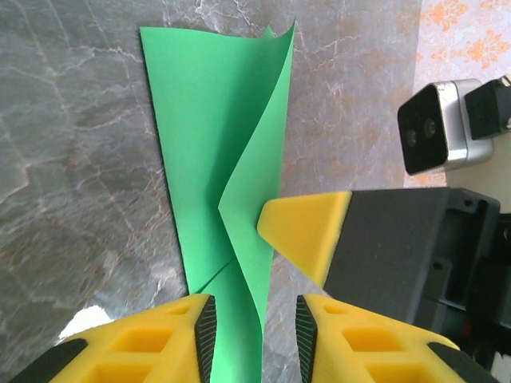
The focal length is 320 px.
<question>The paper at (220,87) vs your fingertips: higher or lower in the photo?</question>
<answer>The paper at (220,87) is higher in the photo.</answer>
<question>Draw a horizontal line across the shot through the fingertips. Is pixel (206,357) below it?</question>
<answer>Yes.</answer>
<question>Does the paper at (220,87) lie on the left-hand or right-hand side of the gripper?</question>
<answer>Should be left.</answer>
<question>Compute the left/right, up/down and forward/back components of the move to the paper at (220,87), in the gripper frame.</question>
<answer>Move 15 millimeters to the left, 55 millimeters up and 63 millimeters forward.</answer>
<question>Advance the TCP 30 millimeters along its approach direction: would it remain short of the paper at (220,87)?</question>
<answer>yes</answer>
